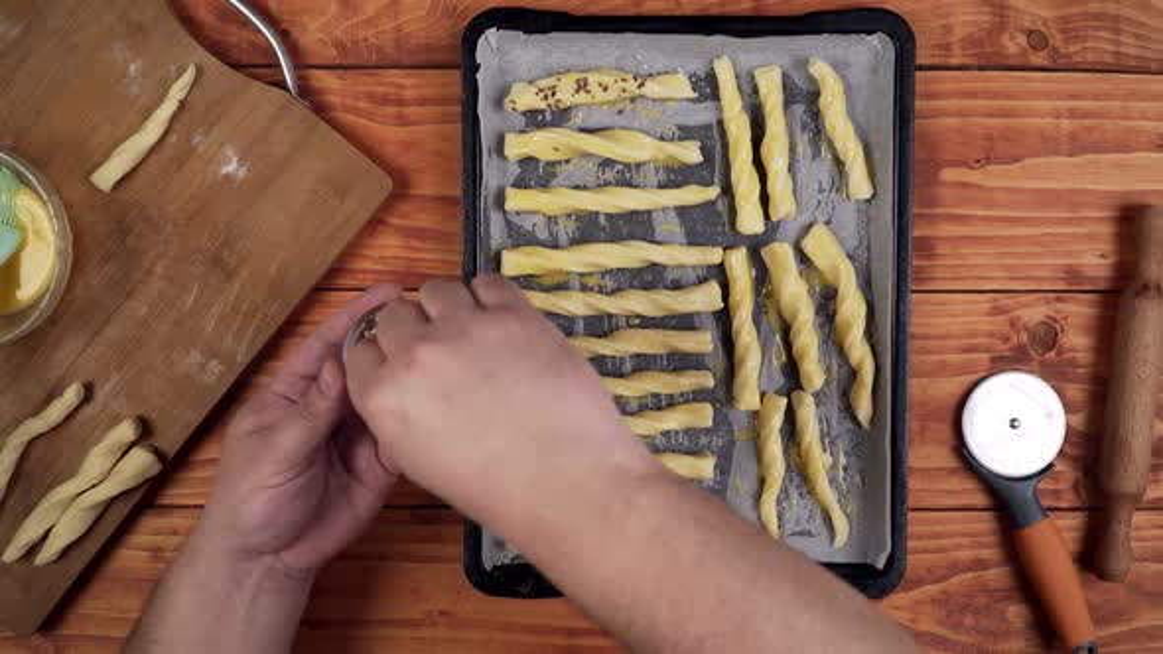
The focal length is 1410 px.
**Question:** 30 inches of clearance, enough for the black baking tray located at 722,26?
**Answer:** Yes.

**Question:** What's the twisted dough stick located at 606,257's width? Answer in inches. Just the number.
**Answer:** 0.7

**Question:** Not the length, the width: how wide is the baking tray located at 884,302? Answer in inches. Just the number.
**Answer:** 11.5

**Question:** The length of the twisted dough stick located at 606,257 is what? Answer in inches. Just the number.
**Answer:** 5.7

